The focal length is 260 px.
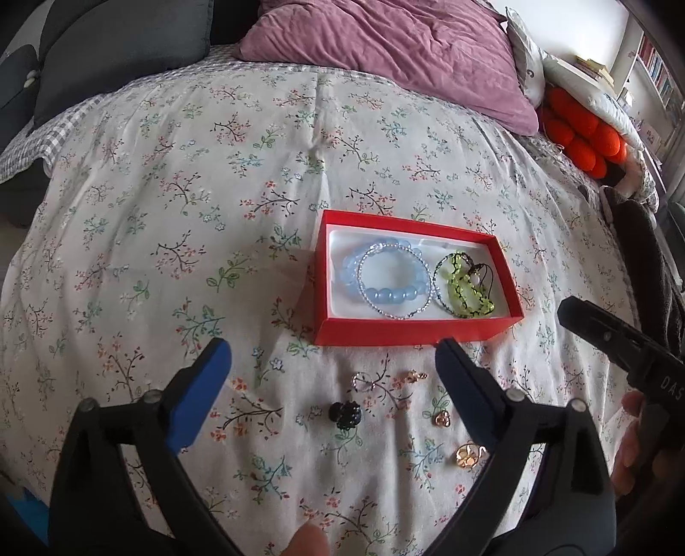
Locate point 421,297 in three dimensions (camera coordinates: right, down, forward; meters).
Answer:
(0.071, 0.022, 0.199)

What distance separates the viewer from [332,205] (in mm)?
275

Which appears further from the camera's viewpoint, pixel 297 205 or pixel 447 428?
pixel 297 205

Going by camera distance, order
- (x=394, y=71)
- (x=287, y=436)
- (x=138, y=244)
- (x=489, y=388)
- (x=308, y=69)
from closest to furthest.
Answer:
(x=489, y=388)
(x=287, y=436)
(x=138, y=244)
(x=308, y=69)
(x=394, y=71)

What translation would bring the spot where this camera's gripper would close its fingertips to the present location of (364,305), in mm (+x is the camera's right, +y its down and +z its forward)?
(24, -9, 54)

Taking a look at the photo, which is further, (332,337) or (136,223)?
(136,223)

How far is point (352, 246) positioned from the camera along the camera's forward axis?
20.8cm

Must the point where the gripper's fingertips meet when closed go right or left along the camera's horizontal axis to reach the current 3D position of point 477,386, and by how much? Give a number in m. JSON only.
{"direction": "right", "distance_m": 0.048}

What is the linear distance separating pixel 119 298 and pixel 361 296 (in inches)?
8.60

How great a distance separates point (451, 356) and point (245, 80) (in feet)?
1.530

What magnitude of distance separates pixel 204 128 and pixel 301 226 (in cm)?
21.7

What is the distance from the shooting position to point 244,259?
0.733ft

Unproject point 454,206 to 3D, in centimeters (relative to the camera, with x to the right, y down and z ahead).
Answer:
(16.0, -8.1, 30.9)

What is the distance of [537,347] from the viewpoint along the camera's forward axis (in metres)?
0.230

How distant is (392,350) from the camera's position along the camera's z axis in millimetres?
209

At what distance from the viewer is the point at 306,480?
0.144 meters

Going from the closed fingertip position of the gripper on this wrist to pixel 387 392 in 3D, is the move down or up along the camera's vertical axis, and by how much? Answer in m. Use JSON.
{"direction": "down", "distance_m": 0.064}

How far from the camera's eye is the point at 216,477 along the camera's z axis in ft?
0.426

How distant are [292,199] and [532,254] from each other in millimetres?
342

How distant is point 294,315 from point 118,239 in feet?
0.704

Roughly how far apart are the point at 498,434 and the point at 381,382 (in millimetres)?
145

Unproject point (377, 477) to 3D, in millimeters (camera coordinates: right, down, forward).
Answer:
(35, 159, 152)

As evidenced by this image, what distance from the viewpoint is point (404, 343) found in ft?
0.682

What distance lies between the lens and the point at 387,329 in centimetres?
17.3

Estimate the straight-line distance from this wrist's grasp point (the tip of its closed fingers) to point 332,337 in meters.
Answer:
0.058

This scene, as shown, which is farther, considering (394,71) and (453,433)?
(394,71)

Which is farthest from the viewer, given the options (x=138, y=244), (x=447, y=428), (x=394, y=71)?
(x=394, y=71)
